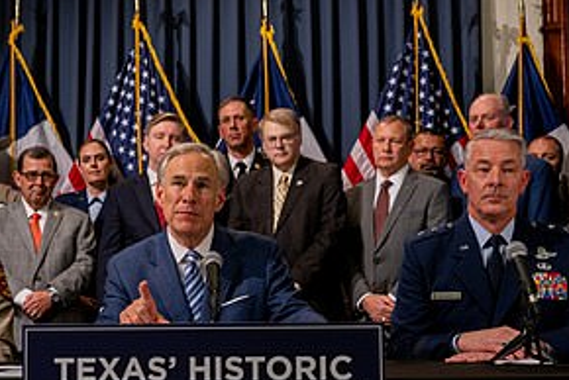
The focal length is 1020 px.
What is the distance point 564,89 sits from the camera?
649 cm

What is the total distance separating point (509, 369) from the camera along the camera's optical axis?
2.10m

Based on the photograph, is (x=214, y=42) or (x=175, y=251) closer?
(x=175, y=251)

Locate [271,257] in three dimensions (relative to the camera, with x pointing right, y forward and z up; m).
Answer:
(-0.04, 3.08, -0.20)

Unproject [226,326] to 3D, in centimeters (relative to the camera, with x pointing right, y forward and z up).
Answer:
(-10, 177, -24)

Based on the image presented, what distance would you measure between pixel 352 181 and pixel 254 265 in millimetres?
3013

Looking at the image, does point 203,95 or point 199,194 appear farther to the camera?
point 203,95

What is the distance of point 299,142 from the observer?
4999mm

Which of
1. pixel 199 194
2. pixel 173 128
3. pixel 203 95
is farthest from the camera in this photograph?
pixel 203 95

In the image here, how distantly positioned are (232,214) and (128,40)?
75.4 inches

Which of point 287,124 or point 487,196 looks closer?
point 487,196

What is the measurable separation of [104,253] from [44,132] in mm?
1651

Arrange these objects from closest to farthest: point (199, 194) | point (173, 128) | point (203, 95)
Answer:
point (199, 194) → point (173, 128) → point (203, 95)

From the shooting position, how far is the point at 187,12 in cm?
651

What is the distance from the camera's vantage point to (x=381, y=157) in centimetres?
485

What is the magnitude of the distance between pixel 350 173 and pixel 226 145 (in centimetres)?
86

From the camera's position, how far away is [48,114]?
6196mm

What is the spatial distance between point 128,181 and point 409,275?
2223mm

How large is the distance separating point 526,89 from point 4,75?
3171mm

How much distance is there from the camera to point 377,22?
257 inches

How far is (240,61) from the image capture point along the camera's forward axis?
21.2 feet

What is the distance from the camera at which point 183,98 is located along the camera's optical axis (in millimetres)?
6399

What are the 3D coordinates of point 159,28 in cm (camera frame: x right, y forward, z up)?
(-78, 646, 101)
